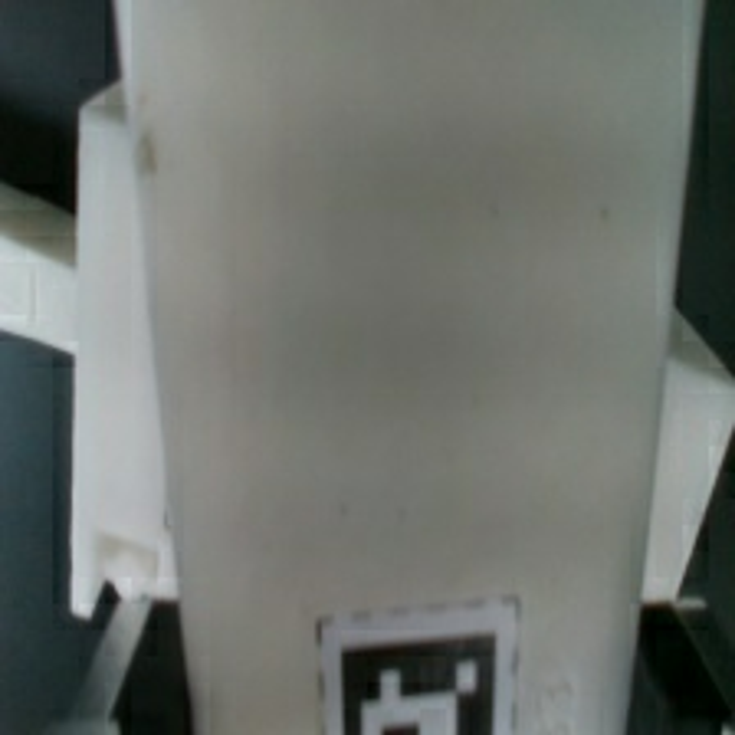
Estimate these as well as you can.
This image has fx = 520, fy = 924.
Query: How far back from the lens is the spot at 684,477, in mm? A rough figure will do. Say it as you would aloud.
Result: one hundred two millimetres
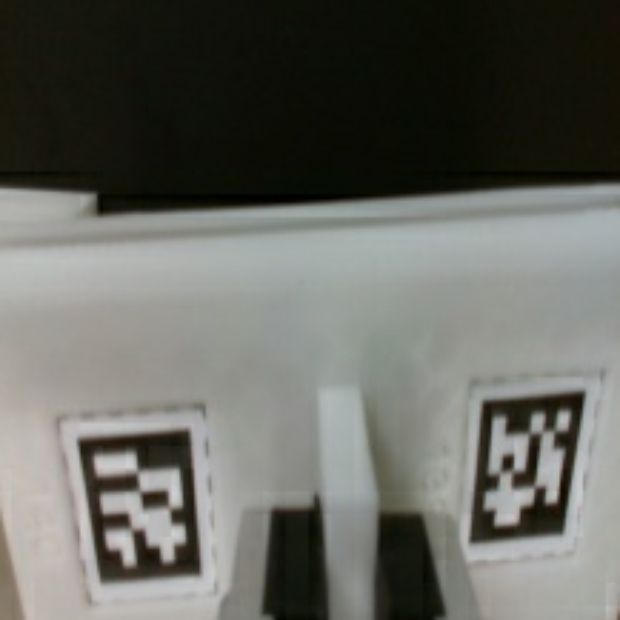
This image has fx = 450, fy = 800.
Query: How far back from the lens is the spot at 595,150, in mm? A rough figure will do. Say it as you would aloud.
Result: one hundred forty-seven millimetres
